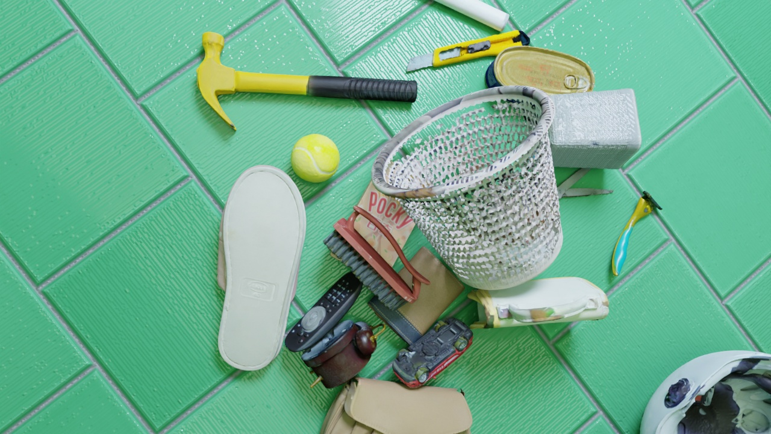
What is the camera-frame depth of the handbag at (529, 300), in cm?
71.4
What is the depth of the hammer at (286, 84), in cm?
76.5
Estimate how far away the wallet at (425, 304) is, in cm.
76.9
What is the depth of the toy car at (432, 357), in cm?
74.7
